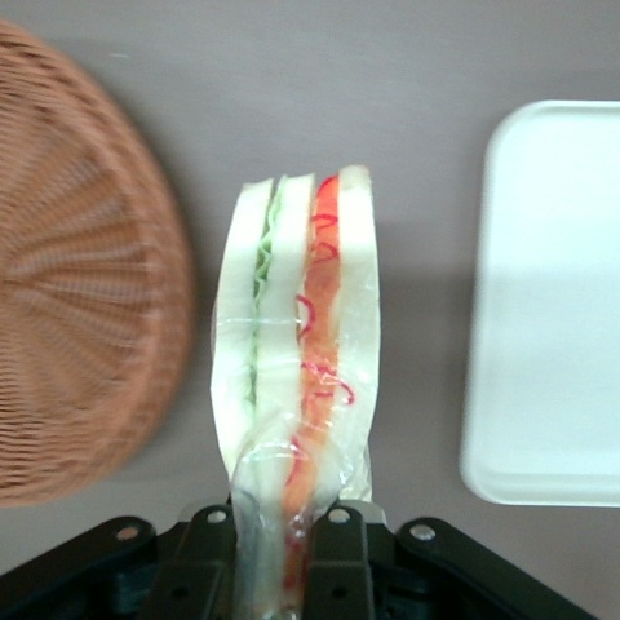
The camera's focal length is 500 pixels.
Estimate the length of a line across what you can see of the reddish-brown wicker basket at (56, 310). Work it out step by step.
Actual span ≈ 25.6 cm
Edge pixels: (53, 51), (53, 496)
Span in pixels = 496 - 51 = 445 px
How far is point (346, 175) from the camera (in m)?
0.18
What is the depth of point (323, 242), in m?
0.16
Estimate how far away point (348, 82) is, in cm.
30.1
